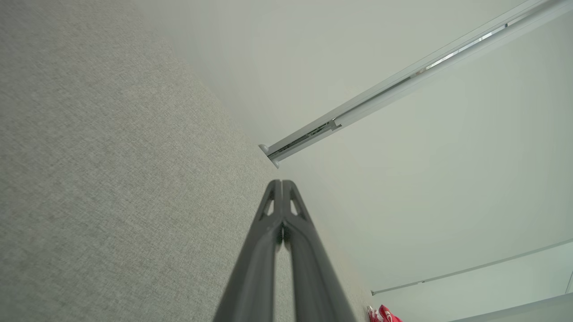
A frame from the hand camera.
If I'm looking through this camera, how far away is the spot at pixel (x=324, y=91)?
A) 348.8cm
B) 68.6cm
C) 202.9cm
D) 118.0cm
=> B) 68.6cm
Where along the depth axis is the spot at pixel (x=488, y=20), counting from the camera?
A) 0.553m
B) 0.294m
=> A) 0.553m
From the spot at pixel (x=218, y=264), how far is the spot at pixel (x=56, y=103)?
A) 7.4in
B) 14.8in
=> A) 7.4in
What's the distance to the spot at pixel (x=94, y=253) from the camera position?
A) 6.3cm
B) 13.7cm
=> B) 13.7cm
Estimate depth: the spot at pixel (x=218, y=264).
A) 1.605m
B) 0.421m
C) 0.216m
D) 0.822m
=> C) 0.216m
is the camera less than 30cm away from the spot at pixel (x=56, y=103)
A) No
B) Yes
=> B) Yes
